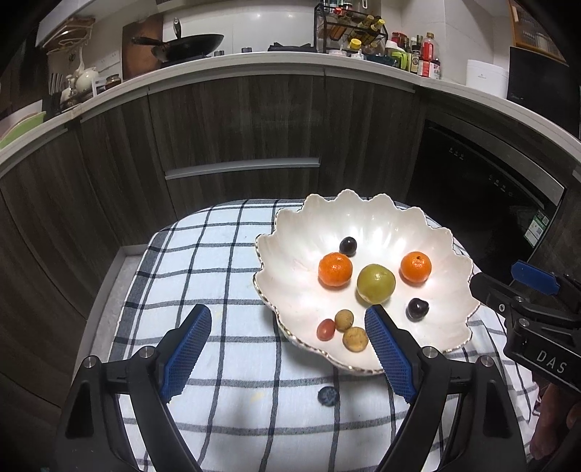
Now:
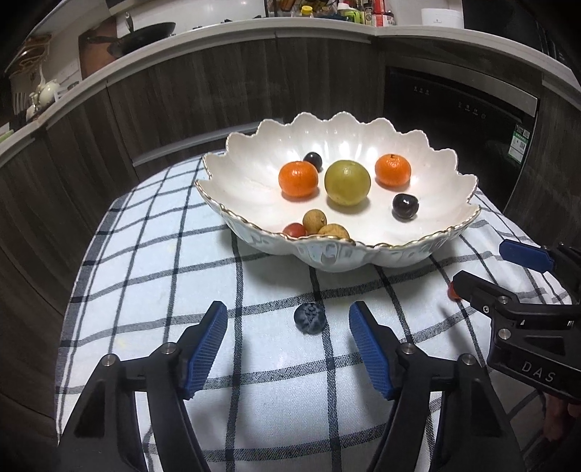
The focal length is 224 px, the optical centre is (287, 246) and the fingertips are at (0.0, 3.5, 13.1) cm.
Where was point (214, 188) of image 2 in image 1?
[264, 279]
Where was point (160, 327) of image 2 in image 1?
[210, 386]
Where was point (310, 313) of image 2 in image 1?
[329, 394]
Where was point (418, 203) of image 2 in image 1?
[429, 306]
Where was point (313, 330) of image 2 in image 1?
[329, 405]
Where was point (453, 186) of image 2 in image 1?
[461, 295]
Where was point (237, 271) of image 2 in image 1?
[277, 349]
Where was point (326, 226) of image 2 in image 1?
[353, 328]
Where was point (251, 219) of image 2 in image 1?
[293, 306]
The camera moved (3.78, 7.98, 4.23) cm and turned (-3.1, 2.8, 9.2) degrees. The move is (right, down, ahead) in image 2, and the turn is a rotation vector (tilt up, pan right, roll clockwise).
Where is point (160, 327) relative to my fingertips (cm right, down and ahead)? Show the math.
In image 1: (210, 386)
Lens distortion: too large to triangulate
Estimated depth ~ 15.1 cm
Right of the camera ~ -10.3 cm
Down from the camera ~ 6.5 cm
From the fingertips = (right, down, depth) - fingertips = (-10.3, 6.5, 15.1) - (0.0, 3.5, 13.1) = (-10.3, 3.0, 2.0) cm
Between the fingers? no
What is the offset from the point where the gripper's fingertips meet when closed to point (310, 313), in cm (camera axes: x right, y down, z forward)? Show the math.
In image 1: (329, 394)
Lens distortion: too large to triangulate
Estimated depth ~ 14.3 cm
Right of the camera = (x - centre x) * depth / focal length = (310 - 287) * 14.3 / 224 = 1.5 cm
Down from the camera = (y - centre y) * depth / focal length = (313 - 246) * 14.3 / 224 = 4.3 cm
From the fingertips = (right, down, depth) - fingertips = (1.5, 4.3, 14.3) - (0.0, 3.5, 13.1) = (1.5, 0.8, 1.2) cm
Between the fingers? maybe
